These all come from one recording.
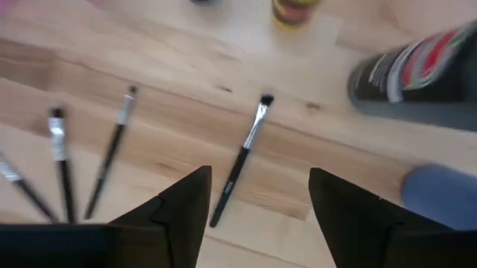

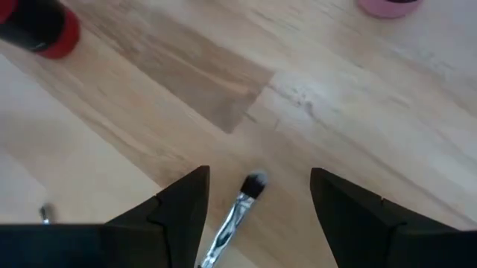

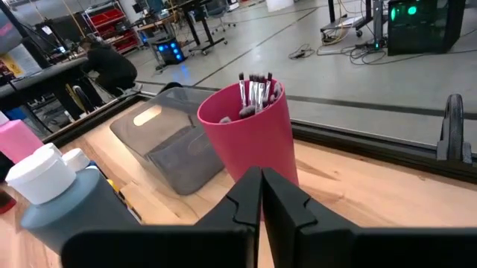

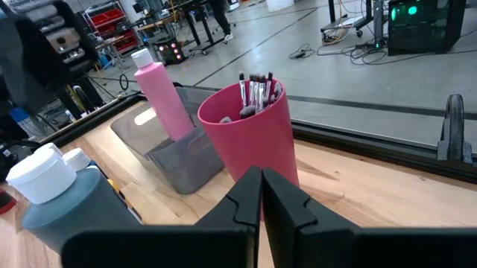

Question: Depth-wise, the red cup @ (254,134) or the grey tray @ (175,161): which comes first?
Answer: The red cup

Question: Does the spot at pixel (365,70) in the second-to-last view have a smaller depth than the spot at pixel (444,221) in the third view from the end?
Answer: No

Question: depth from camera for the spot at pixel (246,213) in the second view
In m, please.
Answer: 0.122m

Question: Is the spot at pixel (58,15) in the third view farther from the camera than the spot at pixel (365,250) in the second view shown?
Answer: Yes

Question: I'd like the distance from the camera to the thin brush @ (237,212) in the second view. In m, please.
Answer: 0.122m

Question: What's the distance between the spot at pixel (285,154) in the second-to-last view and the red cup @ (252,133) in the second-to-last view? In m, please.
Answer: 0.041m

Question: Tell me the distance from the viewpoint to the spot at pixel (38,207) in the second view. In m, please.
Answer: 0.140m

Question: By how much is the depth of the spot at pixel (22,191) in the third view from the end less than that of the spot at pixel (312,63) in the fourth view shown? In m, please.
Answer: 2.560m

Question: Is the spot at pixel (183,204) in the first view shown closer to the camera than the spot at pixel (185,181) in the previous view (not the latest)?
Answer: Yes

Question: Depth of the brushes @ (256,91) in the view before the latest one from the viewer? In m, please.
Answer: 0.212m

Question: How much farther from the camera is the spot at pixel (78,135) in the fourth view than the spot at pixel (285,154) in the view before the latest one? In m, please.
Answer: 0.447m

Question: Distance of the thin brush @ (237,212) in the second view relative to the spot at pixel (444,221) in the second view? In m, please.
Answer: 0.094m

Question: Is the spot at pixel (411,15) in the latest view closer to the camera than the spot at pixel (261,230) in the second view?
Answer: No

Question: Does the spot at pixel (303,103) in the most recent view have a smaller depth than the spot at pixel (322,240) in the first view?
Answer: No

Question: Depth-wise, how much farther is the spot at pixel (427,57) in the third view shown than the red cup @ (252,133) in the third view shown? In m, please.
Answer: 1.893m

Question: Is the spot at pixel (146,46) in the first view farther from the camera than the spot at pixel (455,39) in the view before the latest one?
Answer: No

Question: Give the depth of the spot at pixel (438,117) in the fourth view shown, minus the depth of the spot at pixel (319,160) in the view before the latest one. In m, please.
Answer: 1.169m

